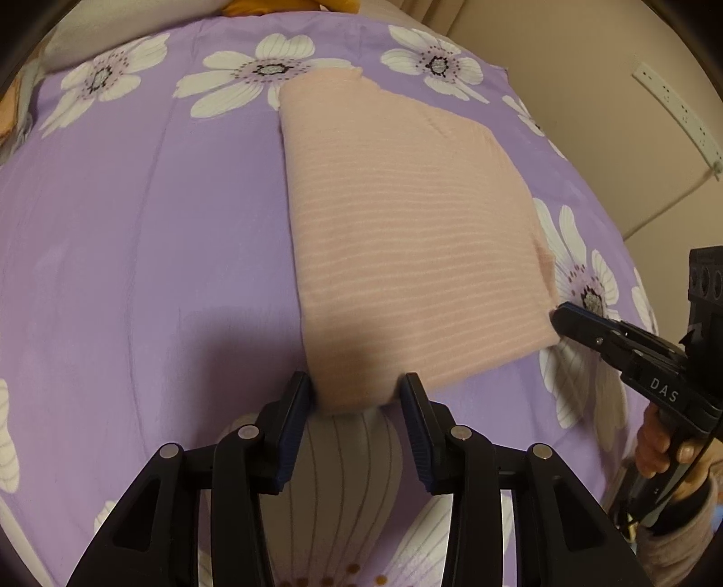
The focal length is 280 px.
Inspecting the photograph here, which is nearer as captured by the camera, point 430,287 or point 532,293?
point 430,287

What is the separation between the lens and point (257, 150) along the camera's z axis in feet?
0.521

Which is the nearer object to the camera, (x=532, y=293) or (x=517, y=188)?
(x=532, y=293)

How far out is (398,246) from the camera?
4.95 inches

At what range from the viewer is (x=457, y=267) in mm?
131

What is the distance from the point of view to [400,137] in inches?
6.06

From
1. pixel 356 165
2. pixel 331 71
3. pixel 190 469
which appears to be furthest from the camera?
pixel 331 71

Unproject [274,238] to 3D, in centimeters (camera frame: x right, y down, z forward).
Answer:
(-4.4, -3.7, 13.5)

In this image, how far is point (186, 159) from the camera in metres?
0.142

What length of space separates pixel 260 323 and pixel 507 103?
647 mm

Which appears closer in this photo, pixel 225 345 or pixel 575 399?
pixel 225 345

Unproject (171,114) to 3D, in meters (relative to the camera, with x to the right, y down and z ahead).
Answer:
(-0.173, -0.179, 0.162)

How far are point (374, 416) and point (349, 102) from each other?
0.647ft

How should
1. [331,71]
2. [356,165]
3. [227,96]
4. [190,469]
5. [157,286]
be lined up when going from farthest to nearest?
[227,96] > [331,71] > [356,165] > [157,286] > [190,469]

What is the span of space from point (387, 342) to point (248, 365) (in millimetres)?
60

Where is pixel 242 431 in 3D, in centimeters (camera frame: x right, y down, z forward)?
(-3.6, 3.6, 7.3)

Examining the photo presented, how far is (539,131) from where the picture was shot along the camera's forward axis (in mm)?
402

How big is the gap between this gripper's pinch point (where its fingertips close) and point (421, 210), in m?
0.092

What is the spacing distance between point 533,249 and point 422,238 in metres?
0.095

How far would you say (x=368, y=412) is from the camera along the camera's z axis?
117 mm

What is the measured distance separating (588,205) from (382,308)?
0.440 meters

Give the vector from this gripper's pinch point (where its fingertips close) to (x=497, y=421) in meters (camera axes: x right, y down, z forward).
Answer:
(0.075, 0.025, 0.001)

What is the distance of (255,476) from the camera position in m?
0.062

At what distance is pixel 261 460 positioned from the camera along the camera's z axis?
0.068 meters

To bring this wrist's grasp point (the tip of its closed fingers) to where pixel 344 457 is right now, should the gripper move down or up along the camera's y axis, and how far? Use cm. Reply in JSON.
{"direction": "down", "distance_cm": 2.7}

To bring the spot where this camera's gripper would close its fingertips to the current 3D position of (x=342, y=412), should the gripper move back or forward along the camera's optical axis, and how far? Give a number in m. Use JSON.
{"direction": "back", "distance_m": 0.021}

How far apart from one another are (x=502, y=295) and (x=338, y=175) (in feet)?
0.352
